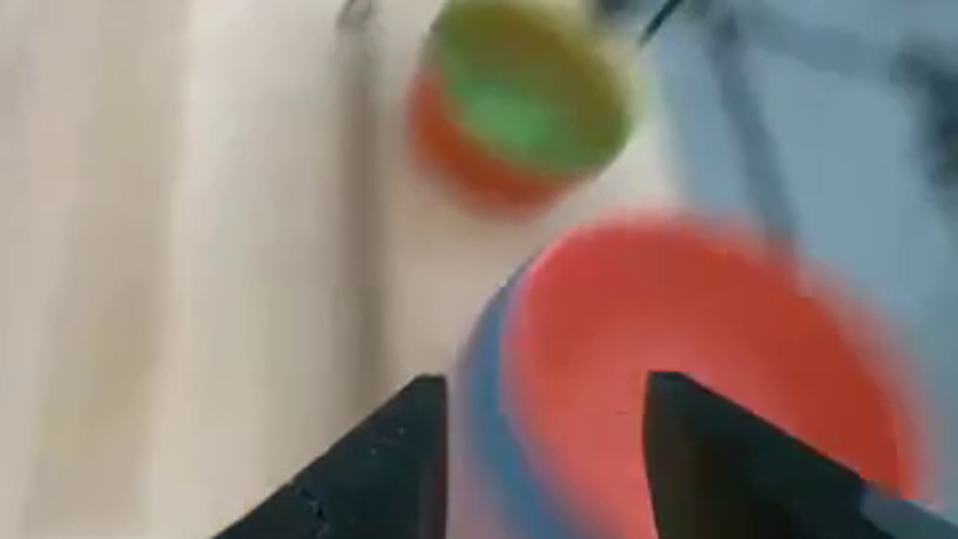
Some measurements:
1. How far should the hand move laterally to line up with the red bowl near x=659, y=293? (Unit: inches) Round it.
right by 3 inches
2. Would the gripper still be short of the red bowl near x=659, y=293 after advancing 17 inches in the direction it points? (Y/N)
N
